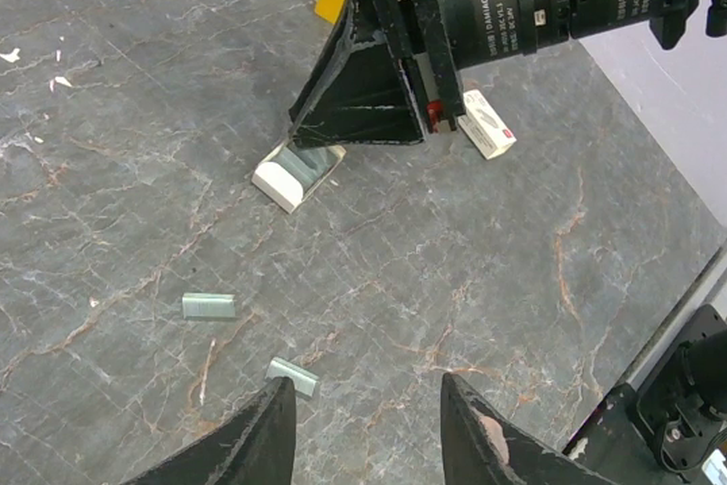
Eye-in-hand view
1. For alignment with the small white box at (481,124), would you move the gripper left or right?
From the hand's current position, the small white box at (481,124) is to the right.
2. What is the remaining forward travel for the fingers to reach the small white box at (481,124)? [centimetres]
The axial distance from the jaws to the small white box at (481,124) is 33.0 centimeters.
